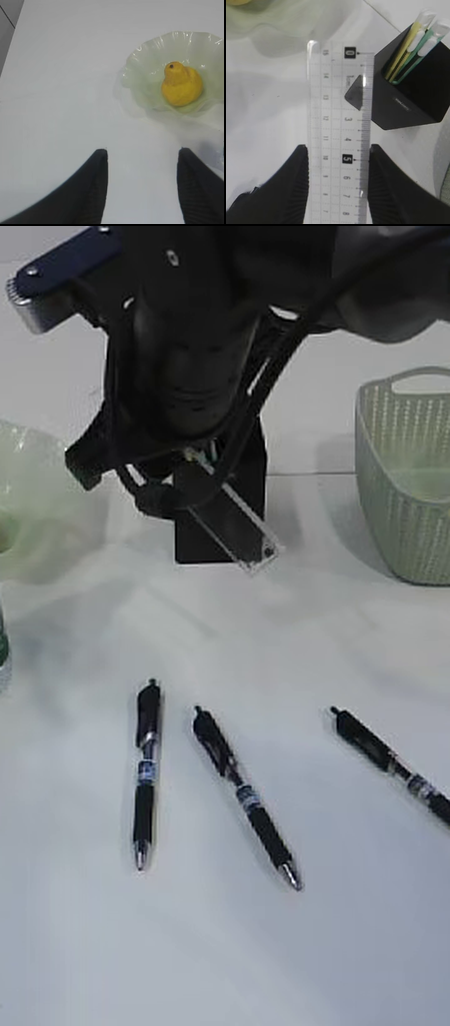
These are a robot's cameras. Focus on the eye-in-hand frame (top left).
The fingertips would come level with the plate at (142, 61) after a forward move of 378mm.
